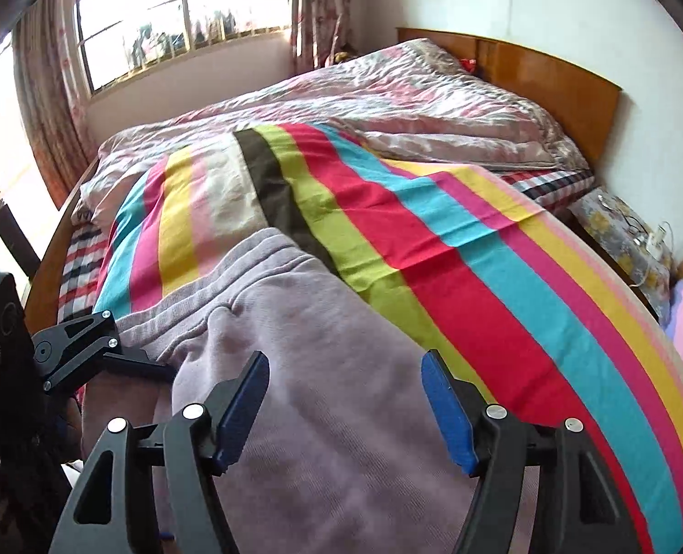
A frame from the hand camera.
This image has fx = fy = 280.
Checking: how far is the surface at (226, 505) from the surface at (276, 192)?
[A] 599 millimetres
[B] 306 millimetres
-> B
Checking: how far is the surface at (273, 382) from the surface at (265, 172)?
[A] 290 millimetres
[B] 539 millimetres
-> A
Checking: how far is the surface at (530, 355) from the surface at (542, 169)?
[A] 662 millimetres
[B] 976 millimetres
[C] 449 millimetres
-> B
